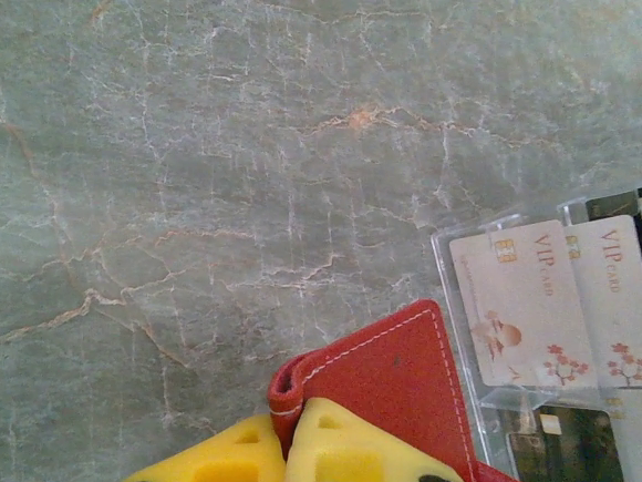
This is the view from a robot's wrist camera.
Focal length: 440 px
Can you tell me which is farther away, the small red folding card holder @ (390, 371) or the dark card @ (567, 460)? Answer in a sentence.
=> Measured from the camera, the farther of the small red folding card holder @ (390, 371) and the dark card @ (567, 460) is the dark card.
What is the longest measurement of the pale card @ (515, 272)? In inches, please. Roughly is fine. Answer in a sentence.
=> End to end, the pale card @ (515, 272) spans about 3 in.
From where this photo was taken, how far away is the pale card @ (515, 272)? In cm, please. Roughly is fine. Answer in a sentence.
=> The distance from the camera to the pale card @ (515, 272) is 22 cm.
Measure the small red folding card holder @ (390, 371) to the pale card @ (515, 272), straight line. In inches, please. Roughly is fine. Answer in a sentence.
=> From the small red folding card holder @ (390, 371) to the pale card @ (515, 272) it is 6 in.
